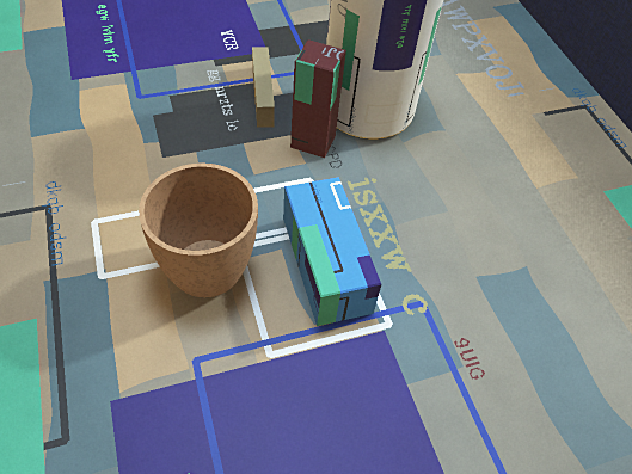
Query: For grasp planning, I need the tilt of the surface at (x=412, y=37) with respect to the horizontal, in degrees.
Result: 90°
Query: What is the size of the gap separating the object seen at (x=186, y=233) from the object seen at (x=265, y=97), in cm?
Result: 9.1 cm
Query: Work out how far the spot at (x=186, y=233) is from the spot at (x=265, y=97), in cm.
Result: 11.6 cm
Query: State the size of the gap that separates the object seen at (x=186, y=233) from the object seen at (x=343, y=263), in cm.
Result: 2.3 cm
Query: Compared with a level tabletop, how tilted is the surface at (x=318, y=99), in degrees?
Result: 90°
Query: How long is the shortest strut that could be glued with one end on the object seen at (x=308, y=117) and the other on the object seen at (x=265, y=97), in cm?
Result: 1.8 cm
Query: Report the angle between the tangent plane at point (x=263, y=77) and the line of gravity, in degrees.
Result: 90°
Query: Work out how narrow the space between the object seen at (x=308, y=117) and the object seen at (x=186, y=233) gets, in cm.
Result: 7.8 cm
